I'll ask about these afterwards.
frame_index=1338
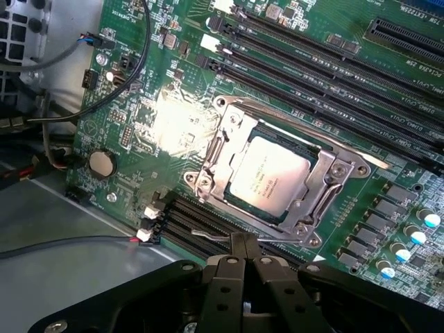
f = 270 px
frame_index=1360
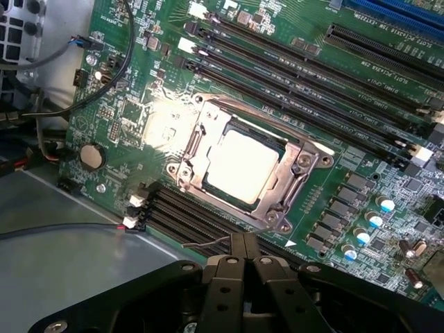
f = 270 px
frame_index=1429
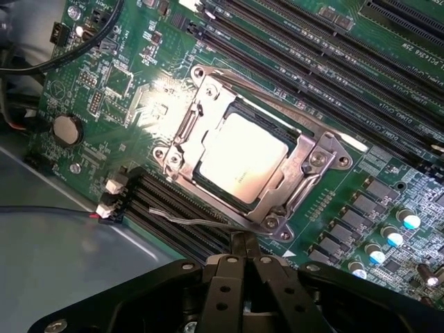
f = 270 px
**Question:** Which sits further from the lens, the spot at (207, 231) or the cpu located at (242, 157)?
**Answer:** spot at (207, 231)

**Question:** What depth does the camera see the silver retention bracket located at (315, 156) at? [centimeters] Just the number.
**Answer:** 15

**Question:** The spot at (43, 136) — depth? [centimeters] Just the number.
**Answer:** 20

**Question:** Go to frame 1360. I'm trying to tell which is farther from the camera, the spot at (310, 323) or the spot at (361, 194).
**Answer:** spot at (361, 194)

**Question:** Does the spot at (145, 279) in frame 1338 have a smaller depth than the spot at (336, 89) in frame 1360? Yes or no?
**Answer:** yes

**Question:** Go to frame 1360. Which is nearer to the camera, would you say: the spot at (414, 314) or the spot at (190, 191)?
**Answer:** spot at (414, 314)

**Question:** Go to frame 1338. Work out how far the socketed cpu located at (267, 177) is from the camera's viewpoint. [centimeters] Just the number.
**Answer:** 17

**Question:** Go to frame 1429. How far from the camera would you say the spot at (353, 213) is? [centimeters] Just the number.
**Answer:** 15

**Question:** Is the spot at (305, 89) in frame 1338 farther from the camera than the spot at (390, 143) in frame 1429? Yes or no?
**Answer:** yes

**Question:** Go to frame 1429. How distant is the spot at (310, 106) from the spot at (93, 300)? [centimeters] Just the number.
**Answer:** 13

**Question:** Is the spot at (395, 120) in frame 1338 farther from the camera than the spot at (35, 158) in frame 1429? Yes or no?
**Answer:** no

